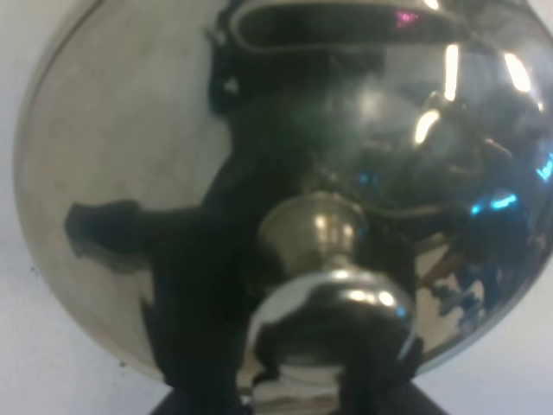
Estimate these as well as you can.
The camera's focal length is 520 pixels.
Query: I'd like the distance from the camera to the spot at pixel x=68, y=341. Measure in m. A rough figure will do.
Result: 0.20
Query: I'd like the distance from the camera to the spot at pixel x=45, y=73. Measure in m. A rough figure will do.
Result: 0.16
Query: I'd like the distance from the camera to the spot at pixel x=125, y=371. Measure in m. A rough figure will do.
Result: 0.21
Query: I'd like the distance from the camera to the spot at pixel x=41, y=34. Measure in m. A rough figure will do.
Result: 0.16
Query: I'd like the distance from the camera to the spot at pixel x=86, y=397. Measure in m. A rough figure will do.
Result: 0.21
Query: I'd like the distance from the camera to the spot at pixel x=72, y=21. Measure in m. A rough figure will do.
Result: 0.16
